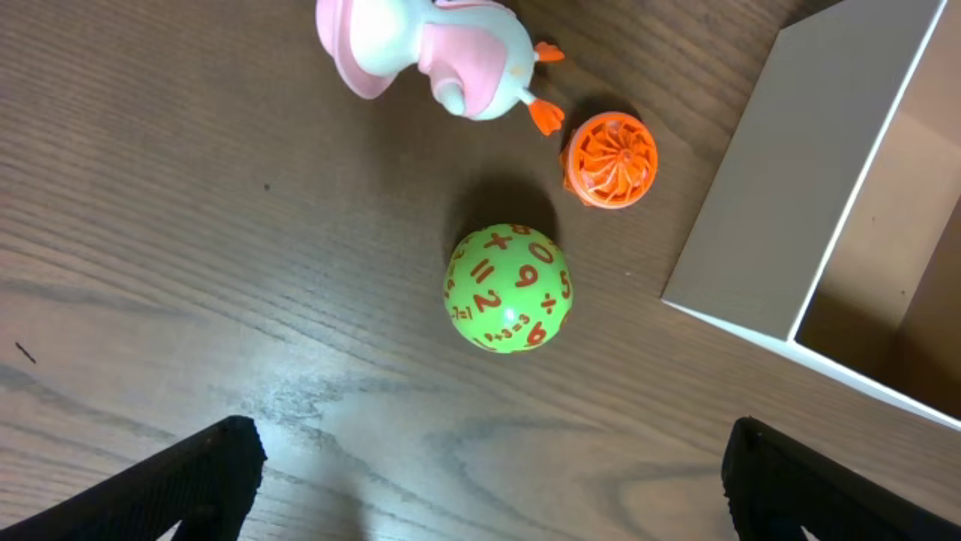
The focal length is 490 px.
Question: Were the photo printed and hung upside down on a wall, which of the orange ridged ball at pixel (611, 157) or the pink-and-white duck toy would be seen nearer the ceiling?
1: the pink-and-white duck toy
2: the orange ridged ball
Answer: 2

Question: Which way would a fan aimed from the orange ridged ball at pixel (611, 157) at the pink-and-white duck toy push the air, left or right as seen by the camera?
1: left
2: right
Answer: 1

